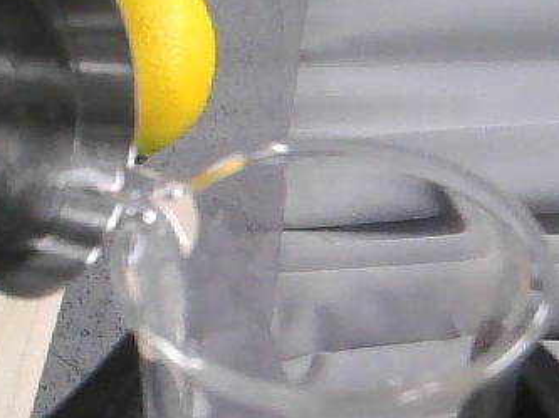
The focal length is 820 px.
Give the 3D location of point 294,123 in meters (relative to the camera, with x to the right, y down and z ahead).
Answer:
(0.014, -0.082, 0.786)

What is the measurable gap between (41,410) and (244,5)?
0.38 meters

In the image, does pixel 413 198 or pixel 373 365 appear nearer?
pixel 413 198

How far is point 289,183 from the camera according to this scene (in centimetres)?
10.6

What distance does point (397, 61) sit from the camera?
2.666ft

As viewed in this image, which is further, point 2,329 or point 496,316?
point 2,329

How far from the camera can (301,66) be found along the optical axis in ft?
2.69

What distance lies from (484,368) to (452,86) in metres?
0.73

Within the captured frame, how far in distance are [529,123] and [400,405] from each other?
2.197 ft

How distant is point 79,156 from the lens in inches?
5.11

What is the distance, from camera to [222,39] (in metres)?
0.61

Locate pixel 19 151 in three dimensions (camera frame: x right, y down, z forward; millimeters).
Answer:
(-37, -8, 120)

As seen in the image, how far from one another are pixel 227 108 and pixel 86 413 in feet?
1.75

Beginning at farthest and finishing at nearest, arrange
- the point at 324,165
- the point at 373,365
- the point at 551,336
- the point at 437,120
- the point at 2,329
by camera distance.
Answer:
the point at 437,120
the point at 551,336
the point at 2,329
the point at 373,365
the point at 324,165

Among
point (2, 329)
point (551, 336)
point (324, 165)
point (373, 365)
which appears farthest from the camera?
point (551, 336)

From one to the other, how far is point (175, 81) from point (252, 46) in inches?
13.39

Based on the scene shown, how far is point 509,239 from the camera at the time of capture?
99 mm

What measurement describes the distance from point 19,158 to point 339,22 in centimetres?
73.6

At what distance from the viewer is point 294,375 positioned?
0.443 ft

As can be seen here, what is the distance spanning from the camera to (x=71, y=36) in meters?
0.12

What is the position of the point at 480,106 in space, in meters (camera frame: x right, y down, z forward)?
(0.190, -0.096, 0.762)

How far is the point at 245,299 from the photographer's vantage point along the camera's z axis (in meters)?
0.11

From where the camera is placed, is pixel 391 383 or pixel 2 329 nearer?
pixel 391 383
